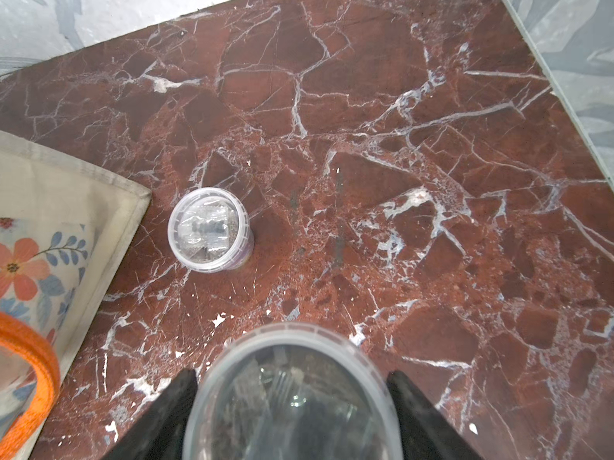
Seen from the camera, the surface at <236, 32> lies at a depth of 14 inches.
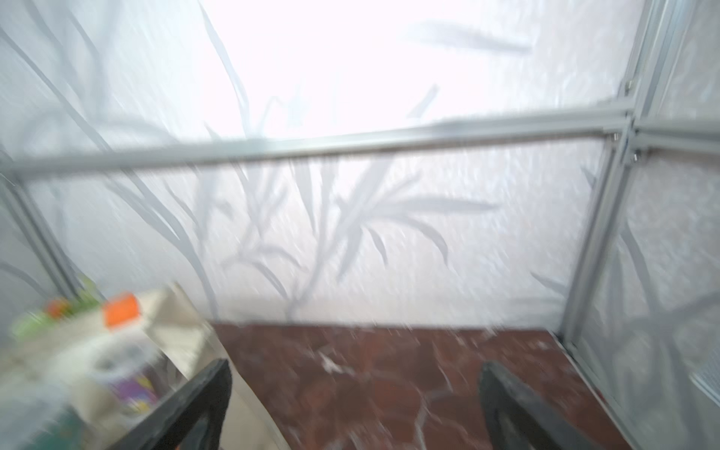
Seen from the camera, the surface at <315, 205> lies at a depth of 20 inches.
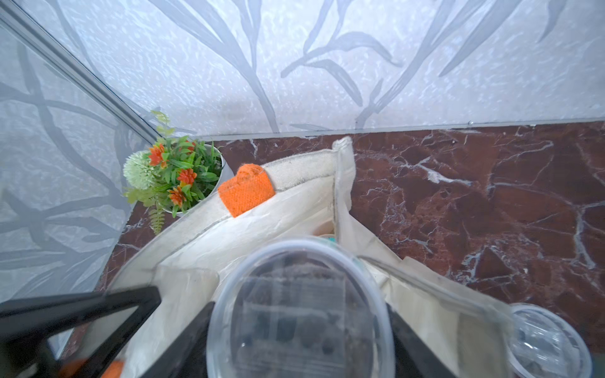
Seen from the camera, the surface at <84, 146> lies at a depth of 20 inches.
